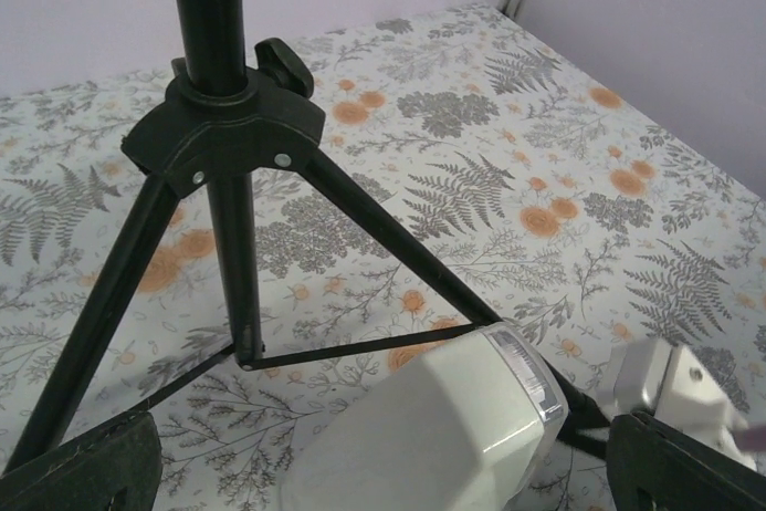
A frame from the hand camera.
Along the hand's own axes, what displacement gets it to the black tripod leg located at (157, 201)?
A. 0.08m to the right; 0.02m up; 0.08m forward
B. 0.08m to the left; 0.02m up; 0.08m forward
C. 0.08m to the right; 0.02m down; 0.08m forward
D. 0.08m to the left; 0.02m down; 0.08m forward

B.

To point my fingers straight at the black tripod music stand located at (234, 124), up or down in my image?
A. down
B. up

B.

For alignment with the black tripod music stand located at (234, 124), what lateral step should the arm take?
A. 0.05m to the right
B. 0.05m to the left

B.

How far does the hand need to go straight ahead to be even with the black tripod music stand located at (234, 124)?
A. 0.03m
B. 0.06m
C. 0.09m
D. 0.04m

C.

